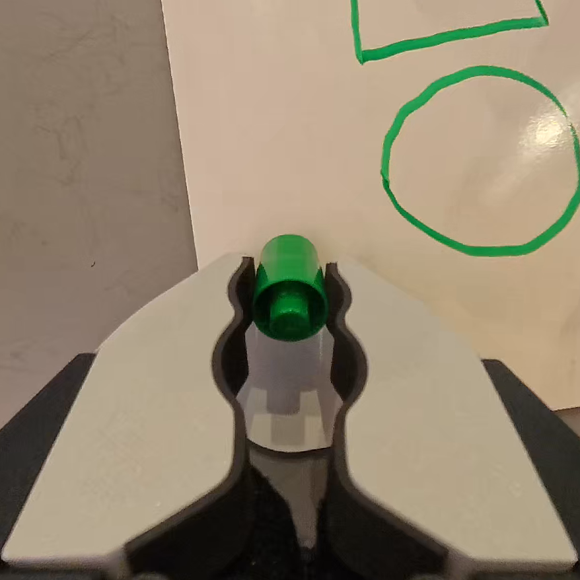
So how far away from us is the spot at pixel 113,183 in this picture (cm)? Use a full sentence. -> From the viewpoint of this photo, the spot at pixel 113,183 is 14.8 cm away.
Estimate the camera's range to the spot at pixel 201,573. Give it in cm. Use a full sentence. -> The estimated depth of the spot at pixel 201,573 from the camera is 7.1 cm.
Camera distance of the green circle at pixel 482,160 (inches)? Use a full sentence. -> From the viewpoint of this photo, the green circle at pixel 482,160 is 6.1 in away.
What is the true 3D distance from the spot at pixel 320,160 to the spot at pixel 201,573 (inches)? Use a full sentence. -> The actual distance between the spot at pixel 320,160 and the spot at pixel 201,573 is close to 4.4 in.
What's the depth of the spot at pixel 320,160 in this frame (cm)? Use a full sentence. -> The spot at pixel 320,160 appears at a camera distance of 15.2 cm.
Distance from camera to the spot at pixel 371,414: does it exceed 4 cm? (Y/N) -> Y
